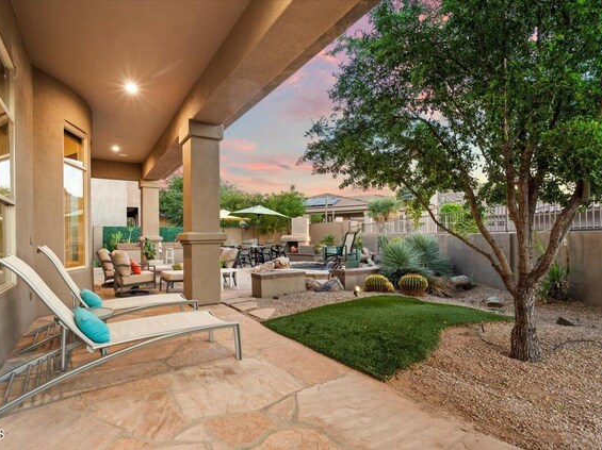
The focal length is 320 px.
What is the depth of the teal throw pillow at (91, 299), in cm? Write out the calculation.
Edges: (80, 298), (101, 298)
True span: about 22.9 cm
Span in the image = 101 - 80 = 21 px
Distance = focal length * true span / span in the image = 320 * 22.9 / 21 = 349.0 cm
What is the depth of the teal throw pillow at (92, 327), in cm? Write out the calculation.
Edges: (73, 311), (109, 341)
True span: about 35.3 cm
Span in the image = sqrt((109 - 73)^2 + (341 - 311)^2) = 47 px
Distance = focal length * true span / span in the image = 320 * 35.3 / 47 = 240.3 cm
